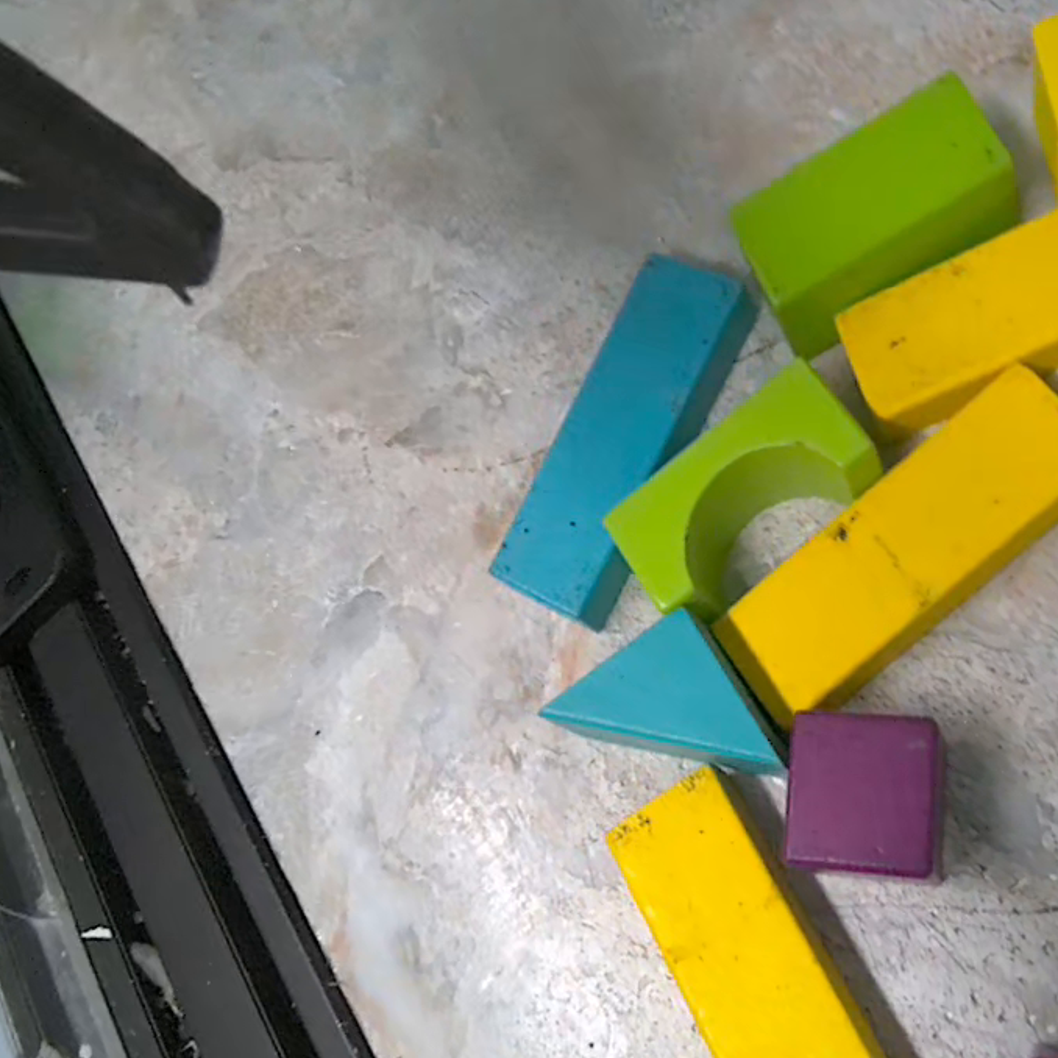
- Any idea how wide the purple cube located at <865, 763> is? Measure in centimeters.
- Approximately 3.0 centimeters.
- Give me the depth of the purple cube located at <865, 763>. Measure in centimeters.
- The depth is 21.5 centimeters.
